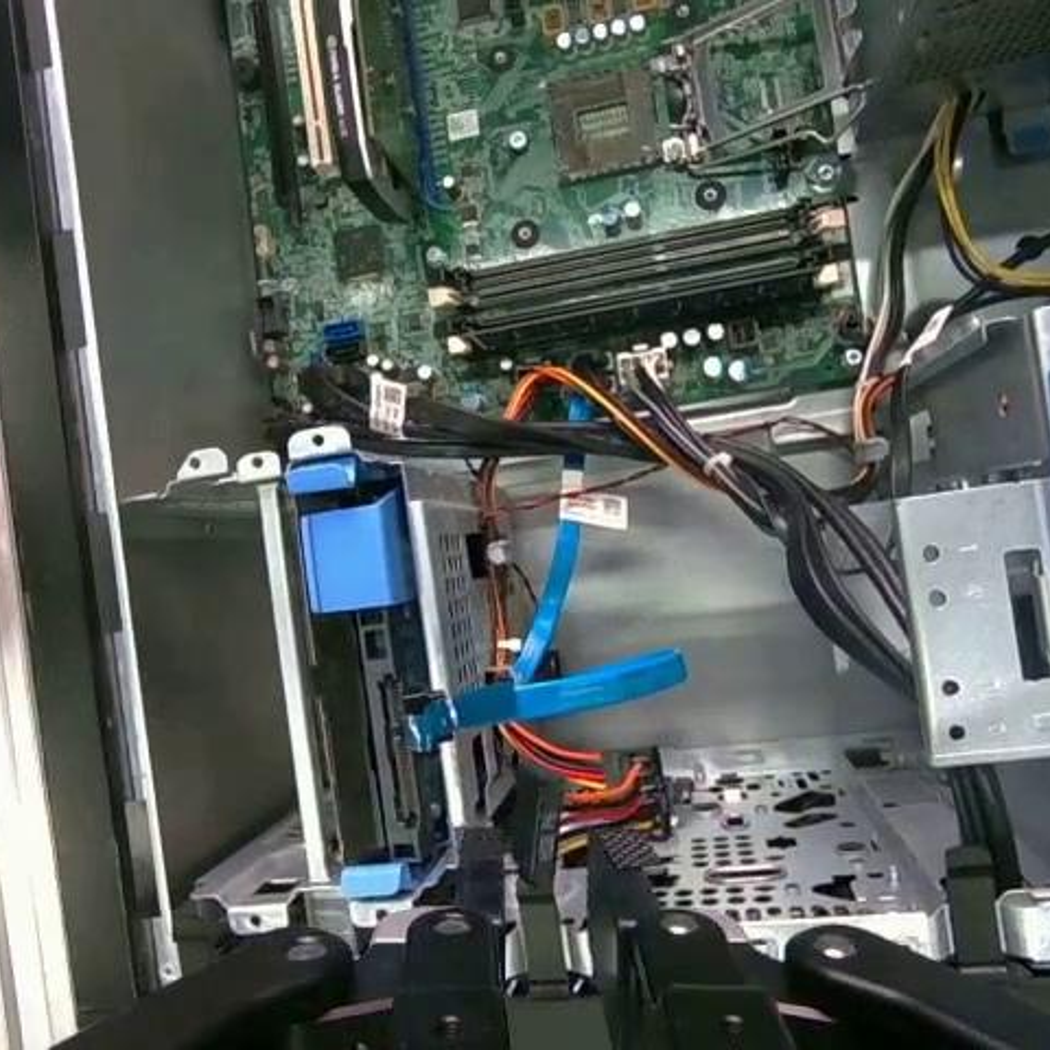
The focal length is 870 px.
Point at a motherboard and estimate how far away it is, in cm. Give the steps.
Location: (502, 187)
Opposite edges: (252, 207), (843, 207)
Size in pixels = 843 − 252 = 591 px
Physical size ≈ 24.6 cm
Depth = focal length × physical size / size in pixels = 870 × 24.6 / 591 = 36.2 cm
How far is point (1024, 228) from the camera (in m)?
0.33
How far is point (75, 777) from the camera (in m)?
0.23
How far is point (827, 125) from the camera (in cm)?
32.9
